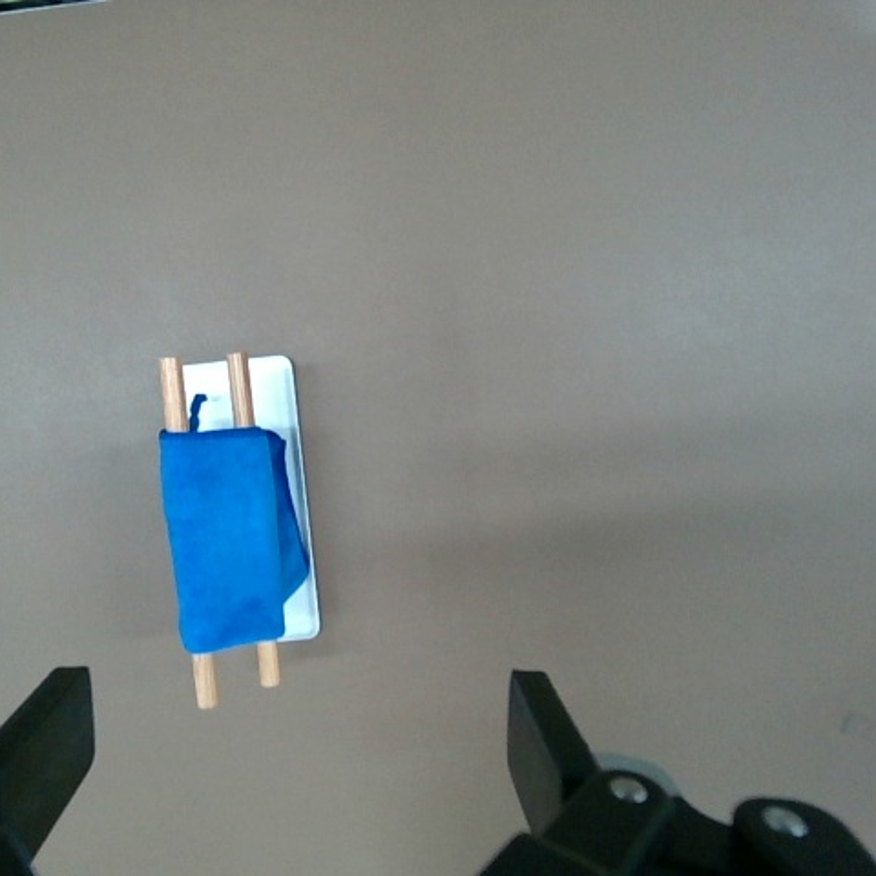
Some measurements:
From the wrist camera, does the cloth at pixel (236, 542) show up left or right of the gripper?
That's left.
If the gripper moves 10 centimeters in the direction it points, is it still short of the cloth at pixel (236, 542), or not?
Yes
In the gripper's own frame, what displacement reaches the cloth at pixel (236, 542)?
You'd move 6.5 centimeters to the left, 3.2 centimeters down and 31.8 centimeters forward.
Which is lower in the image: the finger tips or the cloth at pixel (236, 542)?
The finger tips are lower in the image.
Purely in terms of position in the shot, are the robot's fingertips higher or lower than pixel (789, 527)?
In the shot, the robot's fingertips appear lower than pixel (789, 527).
